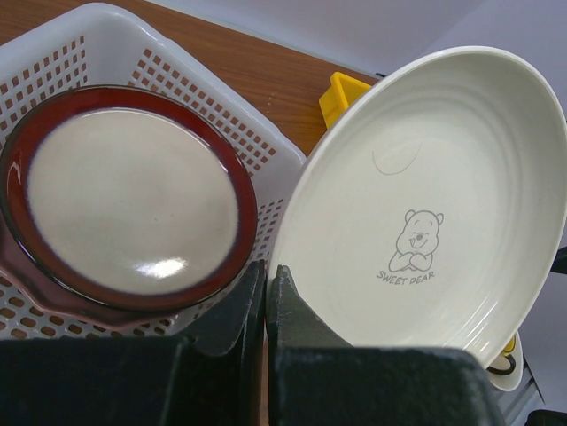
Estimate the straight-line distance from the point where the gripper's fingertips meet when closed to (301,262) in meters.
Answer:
0.016

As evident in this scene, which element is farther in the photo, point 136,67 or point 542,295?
point 542,295

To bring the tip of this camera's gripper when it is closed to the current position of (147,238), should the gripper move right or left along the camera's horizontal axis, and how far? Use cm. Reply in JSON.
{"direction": "left", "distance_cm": 10.6}

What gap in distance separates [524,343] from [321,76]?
0.706 meters

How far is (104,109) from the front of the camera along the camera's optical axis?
29.4 centimetres

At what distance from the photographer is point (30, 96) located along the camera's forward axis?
10.45 inches

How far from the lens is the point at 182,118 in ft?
1.106

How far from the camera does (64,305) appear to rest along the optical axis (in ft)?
0.796

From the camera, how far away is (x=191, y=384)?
4.1cm

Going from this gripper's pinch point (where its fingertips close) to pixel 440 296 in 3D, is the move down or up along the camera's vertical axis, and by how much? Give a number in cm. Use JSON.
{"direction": "down", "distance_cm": 2.6}

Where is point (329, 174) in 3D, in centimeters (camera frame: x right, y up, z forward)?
(1.7, 1.8, 15.1)

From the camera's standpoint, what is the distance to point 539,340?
708 millimetres

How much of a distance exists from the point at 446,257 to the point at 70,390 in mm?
210

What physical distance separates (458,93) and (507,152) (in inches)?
2.30

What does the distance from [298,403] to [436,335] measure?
0.215m

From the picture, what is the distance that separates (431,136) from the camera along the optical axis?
174 millimetres

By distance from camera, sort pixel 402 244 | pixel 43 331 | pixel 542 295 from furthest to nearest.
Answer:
pixel 542 295 → pixel 43 331 → pixel 402 244

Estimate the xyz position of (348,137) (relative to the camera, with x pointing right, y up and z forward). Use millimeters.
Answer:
(25, 33, 146)

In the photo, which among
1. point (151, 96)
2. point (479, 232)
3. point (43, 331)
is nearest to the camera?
point (479, 232)

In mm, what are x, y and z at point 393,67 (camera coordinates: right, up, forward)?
(272, 383, 891)

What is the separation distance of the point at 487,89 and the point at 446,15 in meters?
0.758

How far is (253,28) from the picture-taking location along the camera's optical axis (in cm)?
62.6

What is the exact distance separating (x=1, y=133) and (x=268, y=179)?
24.0cm

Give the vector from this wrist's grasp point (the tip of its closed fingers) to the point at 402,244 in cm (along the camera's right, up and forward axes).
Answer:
(7.0, 0.9, 3.9)

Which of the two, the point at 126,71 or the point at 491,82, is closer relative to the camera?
the point at 491,82

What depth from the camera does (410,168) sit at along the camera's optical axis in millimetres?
174

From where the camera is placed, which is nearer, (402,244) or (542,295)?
(402,244)
